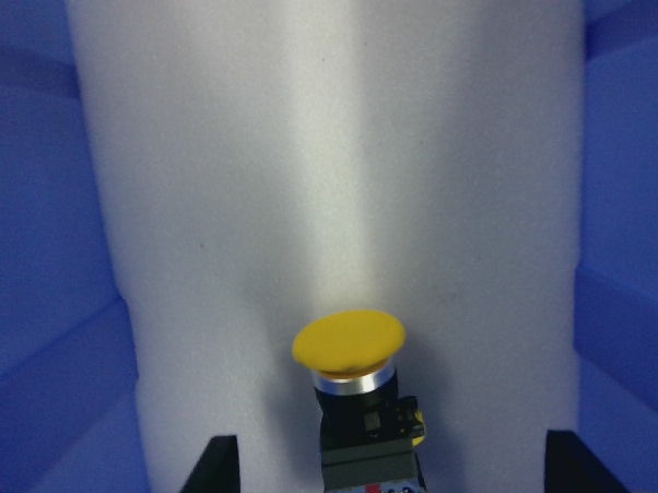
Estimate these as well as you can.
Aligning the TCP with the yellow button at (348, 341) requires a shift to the left.
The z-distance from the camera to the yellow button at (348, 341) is 6.9 inches.
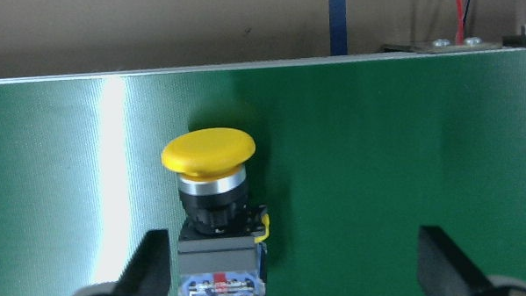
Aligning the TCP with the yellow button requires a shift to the left.
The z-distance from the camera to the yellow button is 6.6 inches.
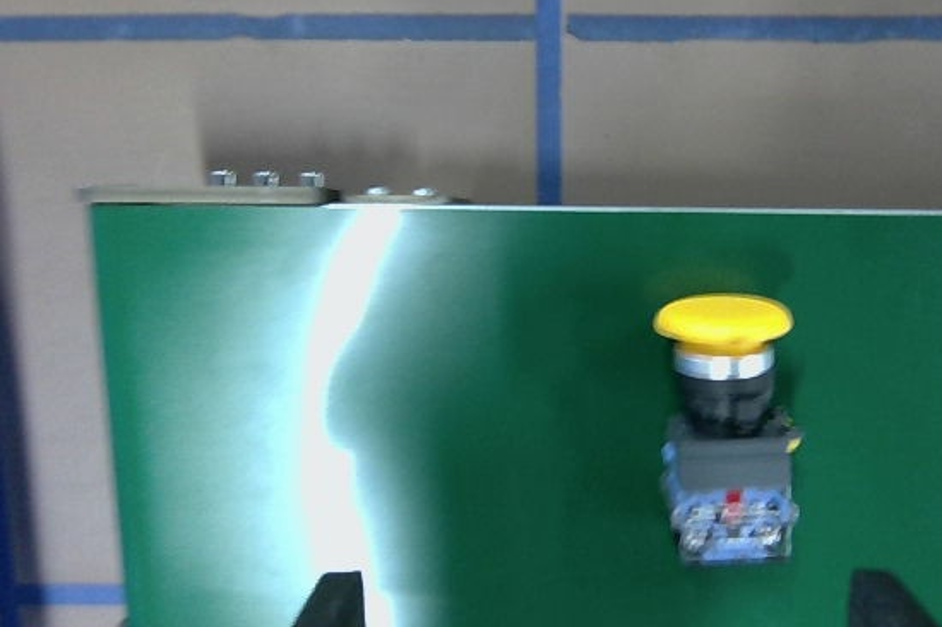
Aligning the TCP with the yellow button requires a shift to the right.
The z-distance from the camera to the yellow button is 9.5 inches.
